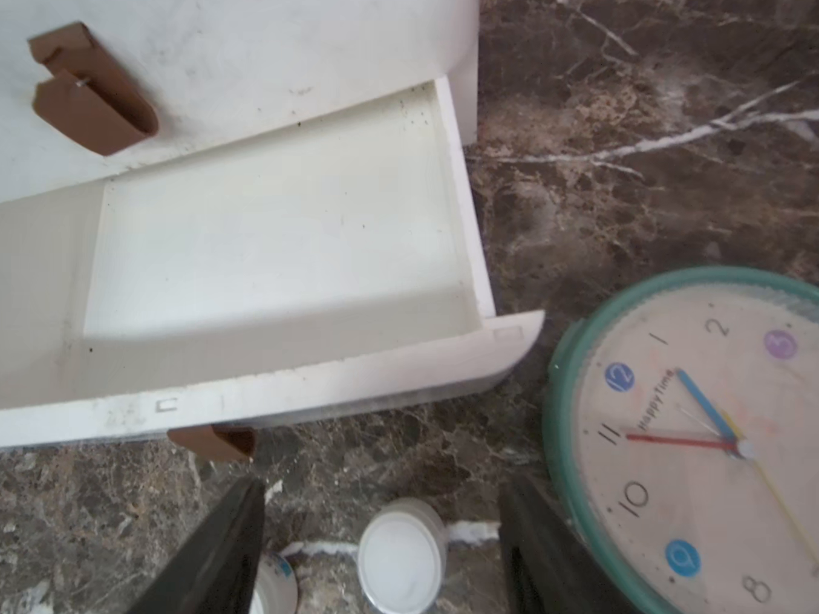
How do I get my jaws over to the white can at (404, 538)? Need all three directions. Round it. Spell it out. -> Right: one centimetre; down: seven centimetres; forward: three centimetres
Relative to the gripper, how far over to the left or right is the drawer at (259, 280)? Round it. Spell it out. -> Left: seven centimetres
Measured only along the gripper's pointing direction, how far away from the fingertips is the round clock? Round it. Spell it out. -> Four centimetres
